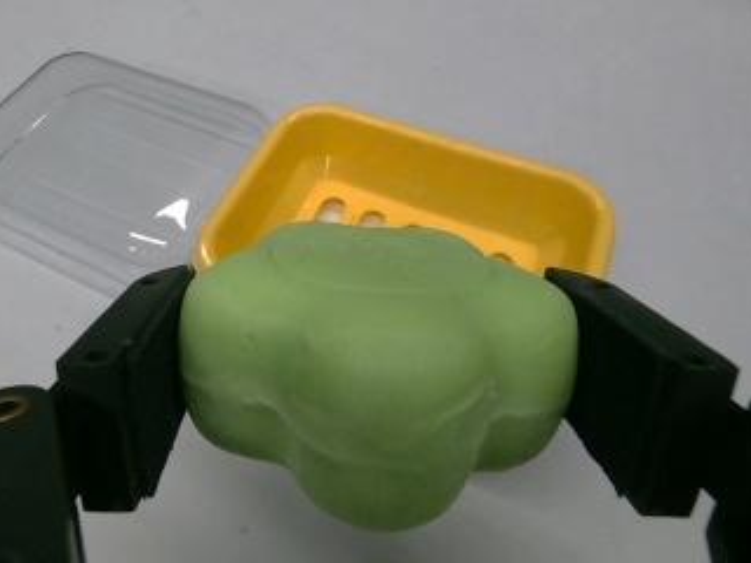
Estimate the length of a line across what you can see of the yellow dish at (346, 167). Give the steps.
Actual size ≈ 13.1 cm
Opposite edges: (230, 186), (603, 193)
Apparent size = √((603 − 230)² + (193 − 186)²) = 373 px
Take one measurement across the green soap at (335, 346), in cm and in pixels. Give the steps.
Actual size ≈ 6.2 cm
Opposite edges: (197, 277), (542, 449)
Apparent size = √((542 − 197)² + (449 − 277)²) = 385 px
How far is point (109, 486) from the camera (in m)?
0.07
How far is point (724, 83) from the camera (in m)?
0.25
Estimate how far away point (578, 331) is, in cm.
8.4
